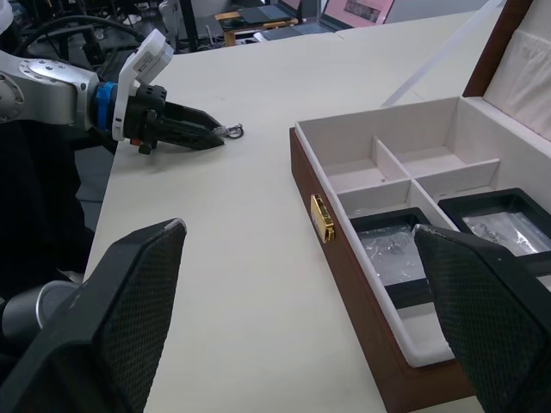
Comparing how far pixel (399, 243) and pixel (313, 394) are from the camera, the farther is pixel (399, 243).
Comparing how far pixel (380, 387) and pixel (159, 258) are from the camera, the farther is pixel (380, 387).
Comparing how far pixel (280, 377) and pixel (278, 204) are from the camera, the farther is pixel (278, 204).
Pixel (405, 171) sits 282 mm from the camera.
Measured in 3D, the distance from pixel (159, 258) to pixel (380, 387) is 157 mm.
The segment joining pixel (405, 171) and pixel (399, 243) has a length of 69 mm.
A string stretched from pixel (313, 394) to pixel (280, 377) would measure 21 mm.
